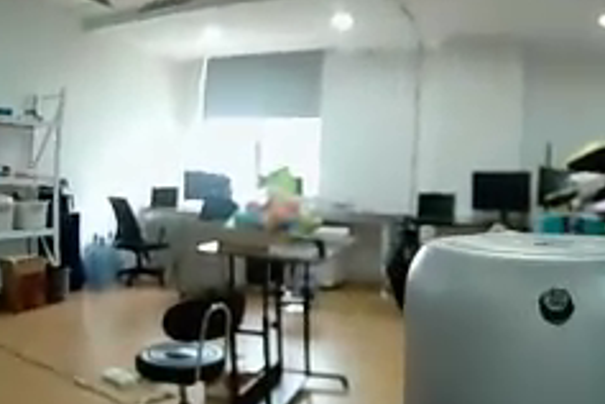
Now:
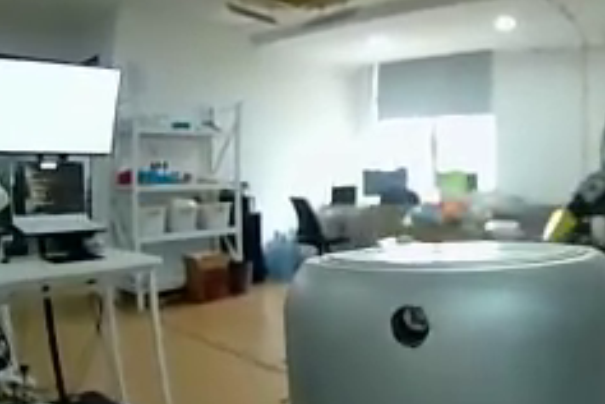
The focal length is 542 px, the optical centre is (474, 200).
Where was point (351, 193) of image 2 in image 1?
[171, 195]
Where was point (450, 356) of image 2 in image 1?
moved
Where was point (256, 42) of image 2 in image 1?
[87, 25]
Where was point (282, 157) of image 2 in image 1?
[103, 153]
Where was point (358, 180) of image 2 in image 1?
[179, 181]
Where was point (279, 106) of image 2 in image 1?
[104, 97]
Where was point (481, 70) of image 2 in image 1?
[312, 70]
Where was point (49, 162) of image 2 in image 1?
out of view
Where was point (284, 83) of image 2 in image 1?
[111, 72]
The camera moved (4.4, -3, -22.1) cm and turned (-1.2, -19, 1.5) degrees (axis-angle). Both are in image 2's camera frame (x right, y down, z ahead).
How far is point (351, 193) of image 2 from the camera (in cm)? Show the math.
Match in image 1: (171, 195)
Lens distortion: too large to triangulate
Depth ≈ 577.5 cm
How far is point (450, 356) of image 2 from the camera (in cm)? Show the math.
Match in image 1: it moved, so can't triangulate
Depth ≈ 6.7 cm
